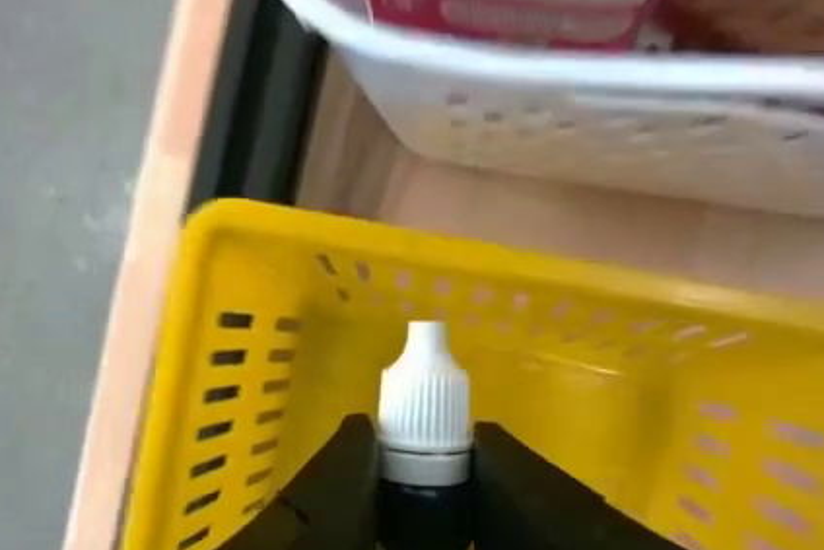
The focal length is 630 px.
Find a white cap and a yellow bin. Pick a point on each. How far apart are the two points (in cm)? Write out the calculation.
White cap: pixel (424, 389), depth ≈ 9.7 cm
Yellow bin: pixel (721, 401), depth ≈ 12.3 cm
Difference across the image ≈ 6.2 cm
Depth difference = 12.3 - 9.7 = 2.6 cm
Total distance = √(difference across the image² + depth difference²) = √(6.2² + 2.6²) = 6.7 cm
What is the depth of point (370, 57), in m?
0.072
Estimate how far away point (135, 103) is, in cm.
104.6
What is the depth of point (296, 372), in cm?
15.1
